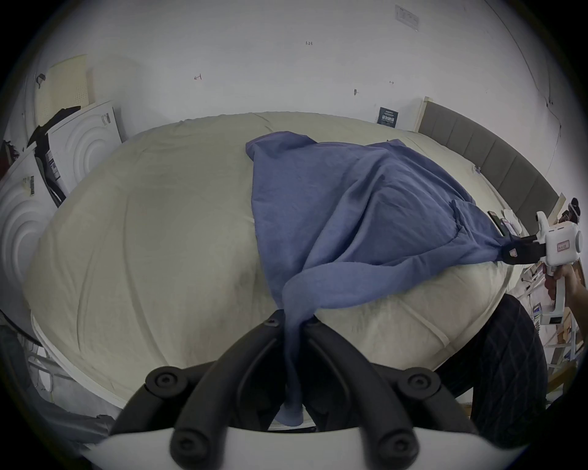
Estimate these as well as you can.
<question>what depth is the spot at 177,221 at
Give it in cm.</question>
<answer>It's 21.2 cm away.</answer>
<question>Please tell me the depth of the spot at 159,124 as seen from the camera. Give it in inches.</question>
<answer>29.8 in or so.</answer>
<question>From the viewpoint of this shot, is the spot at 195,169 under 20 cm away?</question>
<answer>No</answer>
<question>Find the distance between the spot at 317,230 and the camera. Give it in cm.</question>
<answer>21.2 cm, roughly.</answer>
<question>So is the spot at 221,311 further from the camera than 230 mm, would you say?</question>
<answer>No</answer>
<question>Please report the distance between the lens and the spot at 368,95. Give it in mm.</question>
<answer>Roughly 854 mm.</answer>
